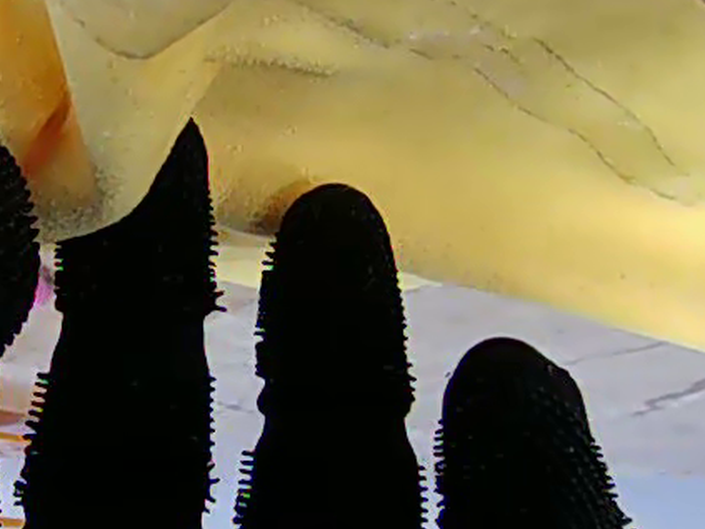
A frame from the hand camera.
Is the surface at (670,35) further back in the scene than the surface at (487,204)?

no

How far is the surface at (619,354) from me, looking through this camera?

Estimated at 10.6 inches.

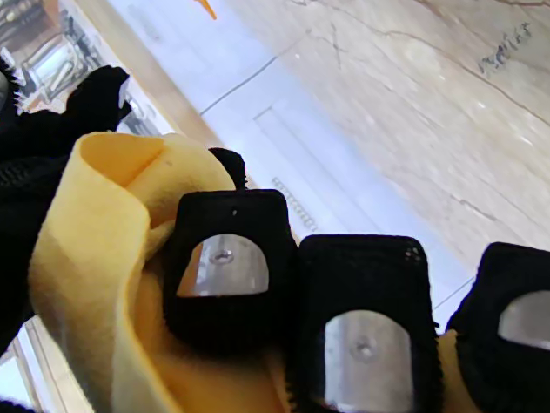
Is the surface at (123,270) further back in the scene than the surface at (544,63)?

no

How far is the surface at (261,404) from me, looking through this camera?

Estimated at 2.5 inches.

